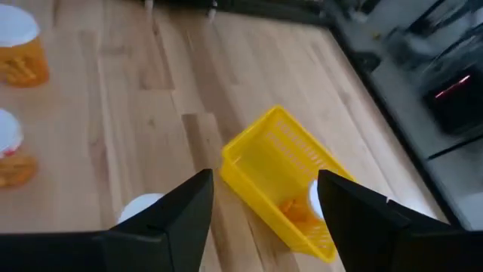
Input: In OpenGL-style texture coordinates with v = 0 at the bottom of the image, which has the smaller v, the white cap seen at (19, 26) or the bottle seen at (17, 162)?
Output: the bottle
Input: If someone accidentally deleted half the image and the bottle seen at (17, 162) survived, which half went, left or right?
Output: right
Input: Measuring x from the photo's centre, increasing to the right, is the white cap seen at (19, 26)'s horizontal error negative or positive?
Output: negative
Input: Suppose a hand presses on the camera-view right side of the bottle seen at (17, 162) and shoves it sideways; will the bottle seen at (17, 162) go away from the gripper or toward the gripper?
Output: away from the gripper
